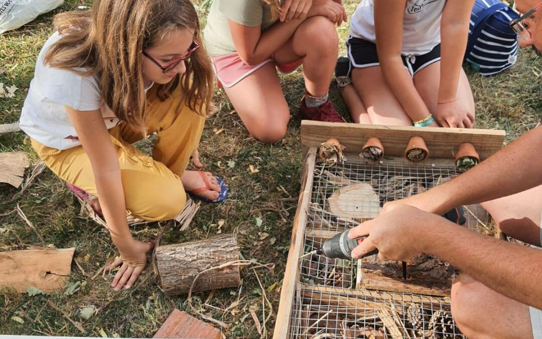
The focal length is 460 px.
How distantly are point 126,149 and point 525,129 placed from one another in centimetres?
237

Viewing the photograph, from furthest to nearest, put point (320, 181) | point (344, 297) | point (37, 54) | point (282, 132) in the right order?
point (37, 54) > point (282, 132) > point (320, 181) > point (344, 297)

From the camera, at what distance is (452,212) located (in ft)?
6.38

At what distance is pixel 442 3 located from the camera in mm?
2590

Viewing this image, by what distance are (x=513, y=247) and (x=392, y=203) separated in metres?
0.50

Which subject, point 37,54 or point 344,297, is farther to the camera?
point 37,54

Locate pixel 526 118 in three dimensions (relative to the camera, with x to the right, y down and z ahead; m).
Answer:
(1.63, -0.32, 2.95)

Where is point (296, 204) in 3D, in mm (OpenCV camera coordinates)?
(138, 191, 2512)

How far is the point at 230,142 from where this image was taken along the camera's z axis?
2.85 meters

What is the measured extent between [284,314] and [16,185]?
1.75 meters

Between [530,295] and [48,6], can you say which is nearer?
[530,295]

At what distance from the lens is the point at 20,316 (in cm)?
210

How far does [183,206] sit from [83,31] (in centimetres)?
93

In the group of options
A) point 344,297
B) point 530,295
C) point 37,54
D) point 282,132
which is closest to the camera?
point 530,295

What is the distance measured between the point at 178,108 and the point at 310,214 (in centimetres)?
81

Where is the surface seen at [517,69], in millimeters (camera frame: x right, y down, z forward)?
(1728, -701, 3248)

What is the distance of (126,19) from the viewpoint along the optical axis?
161 centimetres

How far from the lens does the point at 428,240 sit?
1.44 meters

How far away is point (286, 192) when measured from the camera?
257cm

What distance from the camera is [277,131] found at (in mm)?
2686

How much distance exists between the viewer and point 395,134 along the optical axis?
2.26 meters

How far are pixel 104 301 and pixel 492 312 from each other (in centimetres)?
164

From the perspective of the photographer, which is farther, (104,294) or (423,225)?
(104,294)
